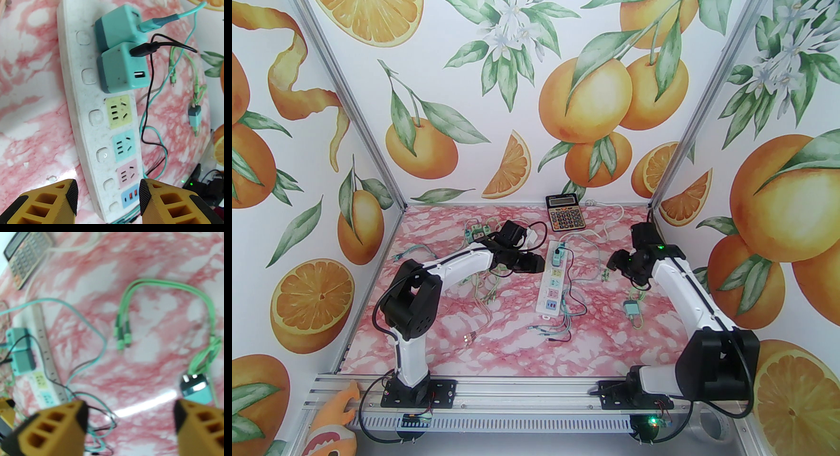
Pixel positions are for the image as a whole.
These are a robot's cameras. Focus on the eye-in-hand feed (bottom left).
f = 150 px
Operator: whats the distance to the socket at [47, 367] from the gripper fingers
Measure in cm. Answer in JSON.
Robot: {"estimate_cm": 21.1}
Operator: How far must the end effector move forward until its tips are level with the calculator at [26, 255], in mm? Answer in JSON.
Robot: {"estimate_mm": 230}
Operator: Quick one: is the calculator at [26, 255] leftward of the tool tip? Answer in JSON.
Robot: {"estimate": true}
